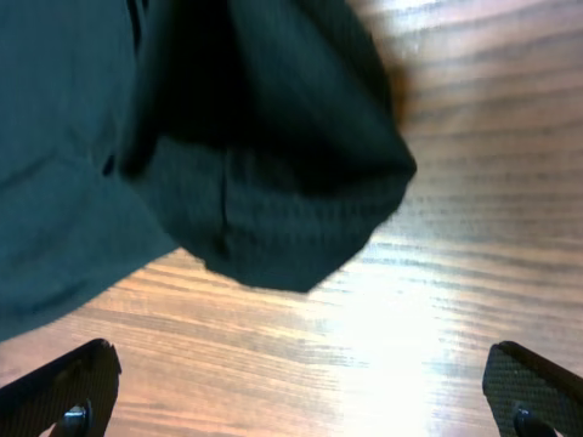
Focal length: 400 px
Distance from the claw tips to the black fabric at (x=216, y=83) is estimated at 13.3 cm.
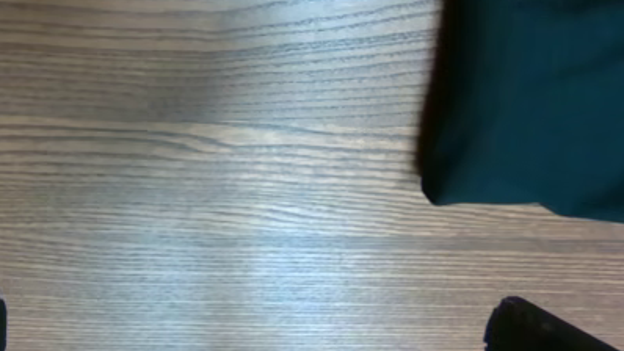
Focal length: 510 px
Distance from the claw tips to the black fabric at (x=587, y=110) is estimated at 29.7 cm.
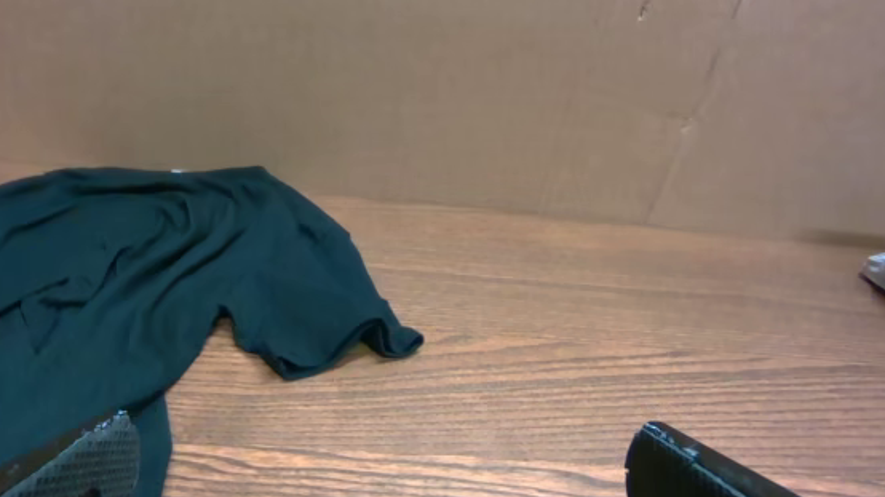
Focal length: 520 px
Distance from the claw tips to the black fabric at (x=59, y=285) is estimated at 36.4 cm.
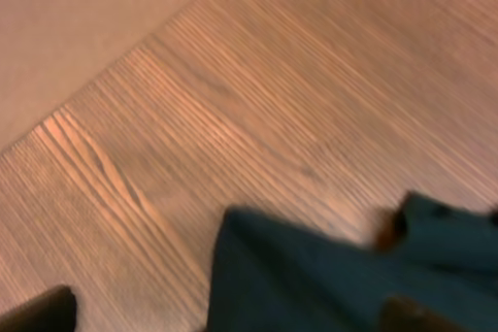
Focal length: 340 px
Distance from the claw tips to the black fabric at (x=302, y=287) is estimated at 17.1 cm.
